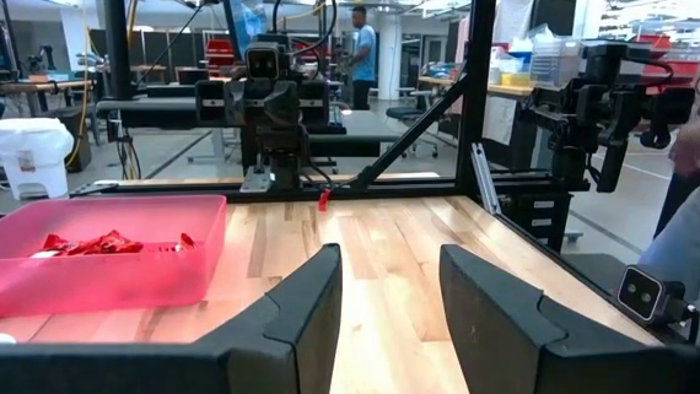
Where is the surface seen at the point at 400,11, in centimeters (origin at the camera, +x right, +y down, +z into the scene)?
(54.2, -197.3, 418.1)

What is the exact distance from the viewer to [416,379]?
33.2 cm

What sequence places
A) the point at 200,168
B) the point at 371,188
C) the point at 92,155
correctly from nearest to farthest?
the point at 371,188 < the point at 200,168 < the point at 92,155

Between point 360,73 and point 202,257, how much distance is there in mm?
3998

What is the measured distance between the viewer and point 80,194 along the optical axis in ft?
2.354

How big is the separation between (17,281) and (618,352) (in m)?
0.496

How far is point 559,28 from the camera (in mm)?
3171

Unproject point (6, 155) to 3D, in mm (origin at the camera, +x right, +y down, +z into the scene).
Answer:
(-2671, -325, 3098)

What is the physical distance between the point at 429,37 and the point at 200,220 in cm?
430.8

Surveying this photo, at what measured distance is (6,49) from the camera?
3.508m

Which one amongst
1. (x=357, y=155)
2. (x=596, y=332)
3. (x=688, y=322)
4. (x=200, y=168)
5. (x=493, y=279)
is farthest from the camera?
(x=200, y=168)

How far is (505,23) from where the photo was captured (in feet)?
9.578

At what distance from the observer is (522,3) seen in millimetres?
2942

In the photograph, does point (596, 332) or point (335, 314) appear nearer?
point (596, 332)

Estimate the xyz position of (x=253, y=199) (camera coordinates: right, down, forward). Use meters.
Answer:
(-0.178, 0.004, 0.740)

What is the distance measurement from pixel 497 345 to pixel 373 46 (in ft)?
14.869

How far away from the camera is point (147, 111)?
3.439 feet

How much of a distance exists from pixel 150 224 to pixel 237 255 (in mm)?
141

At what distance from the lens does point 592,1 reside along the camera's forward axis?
12.100 feet

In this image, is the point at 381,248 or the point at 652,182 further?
the point at 652,182

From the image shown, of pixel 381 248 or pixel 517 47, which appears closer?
pixel 381 248

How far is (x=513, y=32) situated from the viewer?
2902 mm

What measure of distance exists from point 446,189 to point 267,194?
35.2 centimetres
